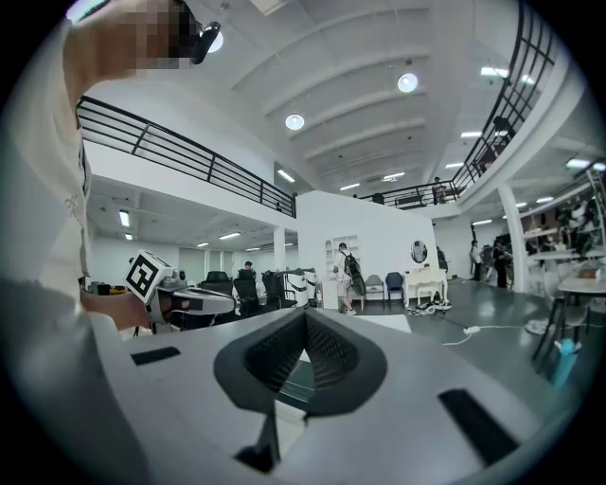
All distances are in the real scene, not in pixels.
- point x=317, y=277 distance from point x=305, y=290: 0.83 m
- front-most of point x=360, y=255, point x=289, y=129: point x=360, y=255
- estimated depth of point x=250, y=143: 3.74 m
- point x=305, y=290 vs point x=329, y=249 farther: point x=329, y=249
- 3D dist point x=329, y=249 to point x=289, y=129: 4.73 m
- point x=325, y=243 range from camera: 4.17 m
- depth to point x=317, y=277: 4.10 m
